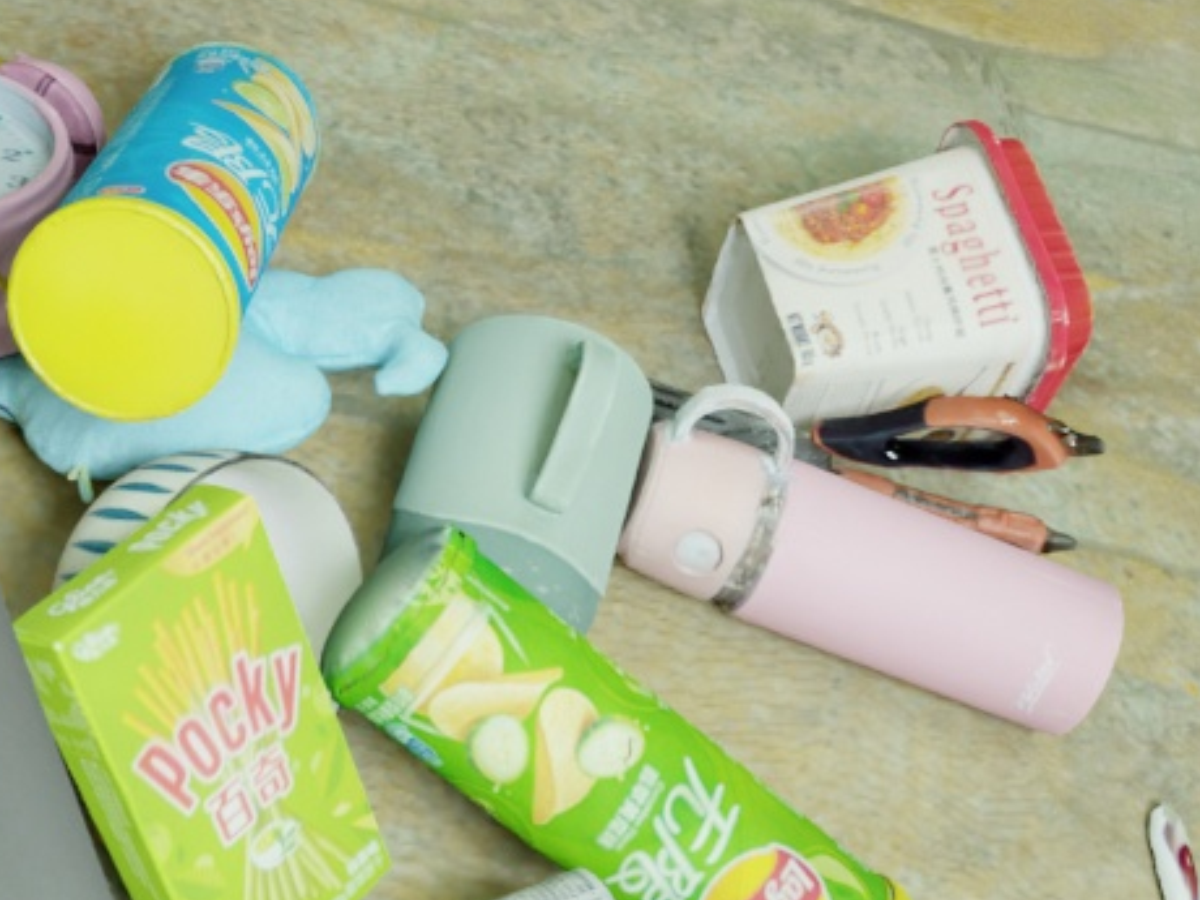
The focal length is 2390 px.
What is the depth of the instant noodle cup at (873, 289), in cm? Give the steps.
Edges: (701, 311), (1092, 311)
True size across the view ~ 15.9 cm
Apparent size = 1092 - 701 = 391 px
Distance from the camera = focal length * true size / apparent size = 2390 * 15.9 / 391 = 97.2 cm
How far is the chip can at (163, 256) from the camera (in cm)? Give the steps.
Edges: (304, 86), (52, 393)
True size across the view ~ 13.6 cm
Apparent size = sqrt((304 - 52)**2 + (393 - 86)**2) = 397 px
Distance from the camera = focal length * true size / apparent size = 2390 * 13.6 / 397 = 81.9 cm
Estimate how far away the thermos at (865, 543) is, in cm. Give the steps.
Edges: (647, 457), (1117, 661)
True size across the view ~ 19.8 cm
Apparent size = sqrt((1117 - 647)**2 + (661 - 457)**2) = 512 px
Distance from the camera = focal length * true size / apparent size = 2390 * 19.8 / 512 = 92.4 cm
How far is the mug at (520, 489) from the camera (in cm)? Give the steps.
Edges: (593, 330), (510, 577)
True size across the view ~ 9.4 cm
Apparent size = sqrt((593 - 510)**2 + (577 - 330)**2) = 261 px
Distance from the camera = focal length * true size / apparent size = 2390 * 9.4 / 261 = 86.1 cm
